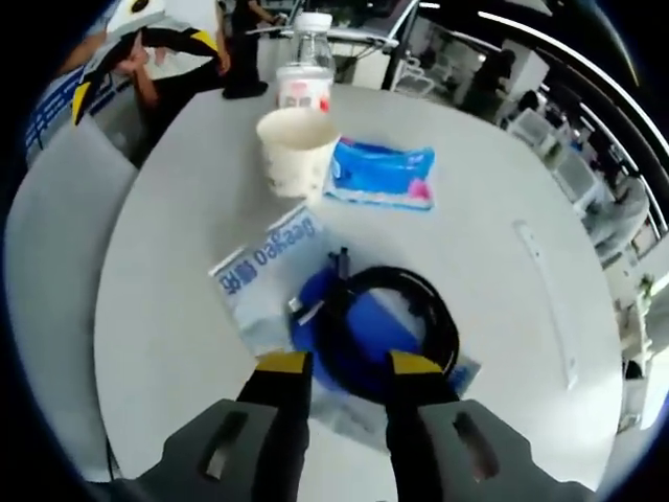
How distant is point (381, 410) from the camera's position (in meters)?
0.125

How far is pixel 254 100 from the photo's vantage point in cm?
32.1

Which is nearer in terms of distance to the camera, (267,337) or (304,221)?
(267,337)

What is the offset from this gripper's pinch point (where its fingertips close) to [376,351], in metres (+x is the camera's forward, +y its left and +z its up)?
(0.018, -0.011, -0.014)

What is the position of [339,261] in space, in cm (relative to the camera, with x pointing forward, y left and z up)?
(15.7, 0.5, -0.5)

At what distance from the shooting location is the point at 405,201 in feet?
0.772

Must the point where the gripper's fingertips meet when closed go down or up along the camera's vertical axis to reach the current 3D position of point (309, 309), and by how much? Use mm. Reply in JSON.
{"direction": "up", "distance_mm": 20}

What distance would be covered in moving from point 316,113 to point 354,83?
1839 millimetres

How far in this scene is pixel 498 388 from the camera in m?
0.151

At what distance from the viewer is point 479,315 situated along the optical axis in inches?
7.41

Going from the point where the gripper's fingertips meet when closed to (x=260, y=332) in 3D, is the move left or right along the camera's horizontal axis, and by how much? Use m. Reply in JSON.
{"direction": "left", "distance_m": 0.071}

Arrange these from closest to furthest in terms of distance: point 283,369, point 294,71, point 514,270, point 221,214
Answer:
point 283,369 < point 294,71 < point 221,214 < point 514,270

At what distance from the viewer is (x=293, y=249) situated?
17.2 cm

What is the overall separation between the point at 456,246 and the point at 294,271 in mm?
173

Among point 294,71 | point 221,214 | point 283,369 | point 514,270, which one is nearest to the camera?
point 283,369

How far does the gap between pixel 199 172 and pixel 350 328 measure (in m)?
0.245

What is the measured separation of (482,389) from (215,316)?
241mm

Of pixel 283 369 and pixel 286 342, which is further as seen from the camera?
pixel 286 342

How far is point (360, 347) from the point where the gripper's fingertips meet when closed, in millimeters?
12

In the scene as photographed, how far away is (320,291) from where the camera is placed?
157 mm

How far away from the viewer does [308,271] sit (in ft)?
0.568

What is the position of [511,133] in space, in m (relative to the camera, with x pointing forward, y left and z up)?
(1.708, -1.890, 1.385)

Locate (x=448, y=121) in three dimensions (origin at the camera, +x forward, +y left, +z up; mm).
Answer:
(434, -255, 330)

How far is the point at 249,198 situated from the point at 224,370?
161 mm

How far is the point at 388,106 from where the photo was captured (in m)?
0.393

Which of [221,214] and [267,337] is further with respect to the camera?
[221,214]

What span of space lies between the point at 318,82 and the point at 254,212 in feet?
0.446
